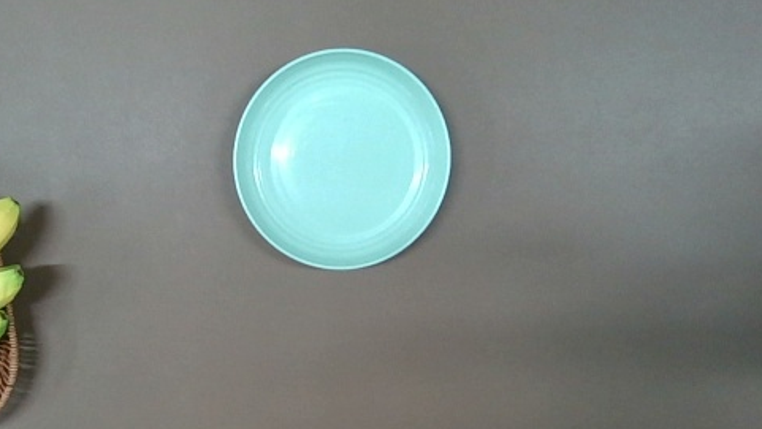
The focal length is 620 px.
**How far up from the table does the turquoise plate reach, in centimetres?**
About 1.8 cm

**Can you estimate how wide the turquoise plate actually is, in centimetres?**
About 19.8 cm

